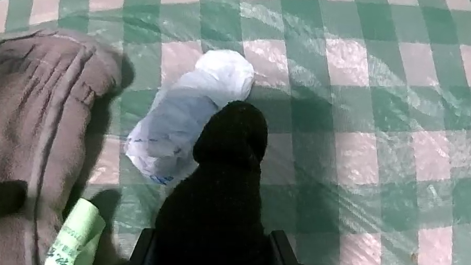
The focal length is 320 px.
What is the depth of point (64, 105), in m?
0.176
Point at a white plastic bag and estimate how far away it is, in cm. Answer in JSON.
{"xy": [158, 145], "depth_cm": 16.9}
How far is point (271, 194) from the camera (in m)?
0.207
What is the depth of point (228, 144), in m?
0.106
